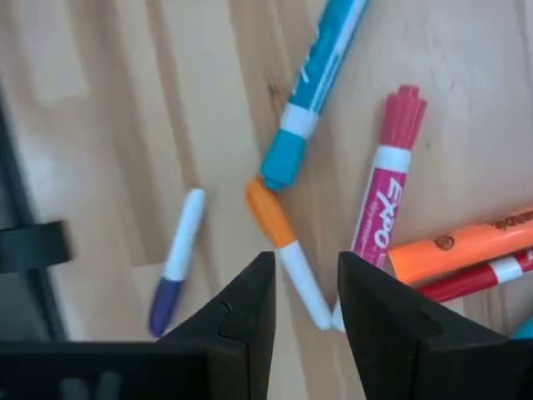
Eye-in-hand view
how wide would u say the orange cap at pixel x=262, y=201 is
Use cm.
1.4
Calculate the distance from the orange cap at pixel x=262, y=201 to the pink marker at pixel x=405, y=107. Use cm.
8.0
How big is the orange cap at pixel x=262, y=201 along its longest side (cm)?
3.7
